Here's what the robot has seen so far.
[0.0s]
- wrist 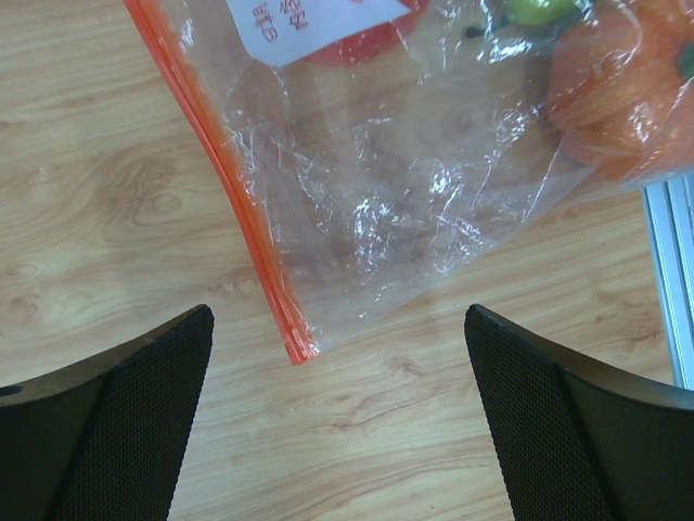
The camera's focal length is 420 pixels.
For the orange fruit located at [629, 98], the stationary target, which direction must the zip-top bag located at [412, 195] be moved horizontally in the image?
Right.
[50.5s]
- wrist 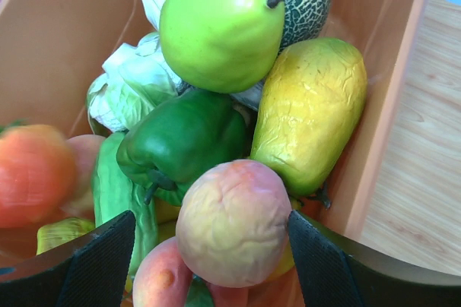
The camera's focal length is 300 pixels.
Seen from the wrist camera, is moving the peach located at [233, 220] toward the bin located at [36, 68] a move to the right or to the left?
Left.
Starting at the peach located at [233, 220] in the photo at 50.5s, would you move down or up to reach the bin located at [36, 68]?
Up.
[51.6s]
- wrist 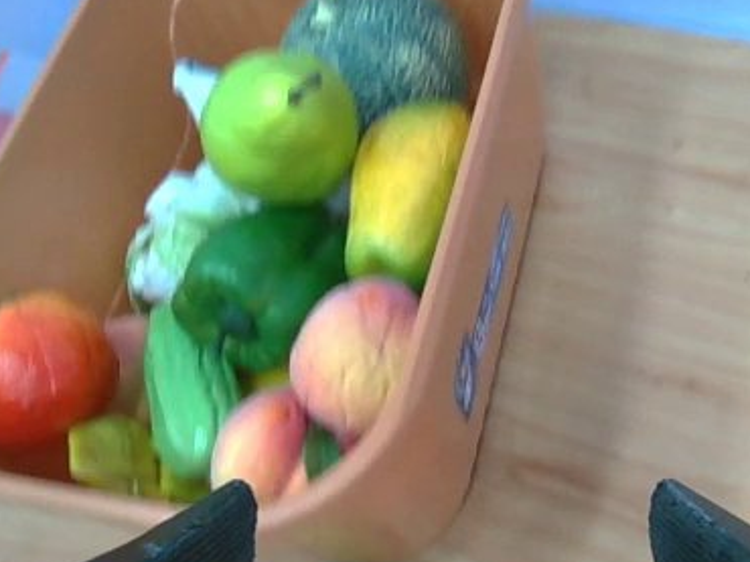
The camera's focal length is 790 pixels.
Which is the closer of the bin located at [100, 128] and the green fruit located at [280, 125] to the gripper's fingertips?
The green fruit.
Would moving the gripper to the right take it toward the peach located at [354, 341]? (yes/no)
No.
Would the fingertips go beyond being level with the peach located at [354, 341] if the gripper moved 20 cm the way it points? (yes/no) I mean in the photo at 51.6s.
Yes.
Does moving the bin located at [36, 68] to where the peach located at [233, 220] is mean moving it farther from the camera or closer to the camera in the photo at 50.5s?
Closer.
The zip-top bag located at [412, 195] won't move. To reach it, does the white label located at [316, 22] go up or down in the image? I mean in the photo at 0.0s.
Down.
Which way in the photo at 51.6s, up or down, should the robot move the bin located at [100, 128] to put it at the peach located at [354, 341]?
Down.
